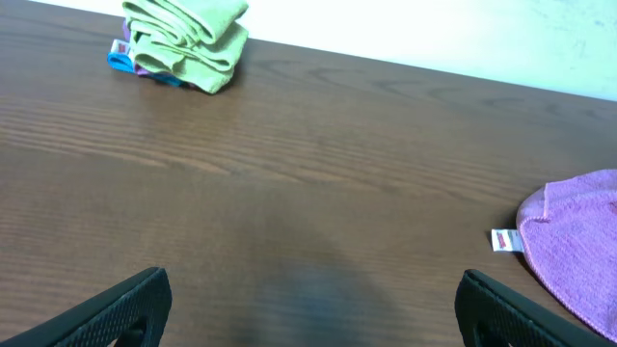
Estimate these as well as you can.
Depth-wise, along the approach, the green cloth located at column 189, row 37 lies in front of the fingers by 32.5 centimetres.
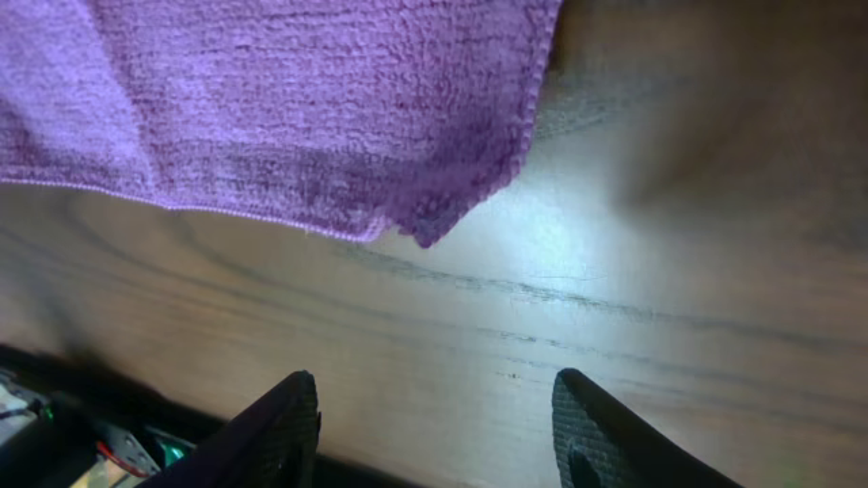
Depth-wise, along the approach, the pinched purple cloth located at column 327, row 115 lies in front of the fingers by 5.8 centimetres.
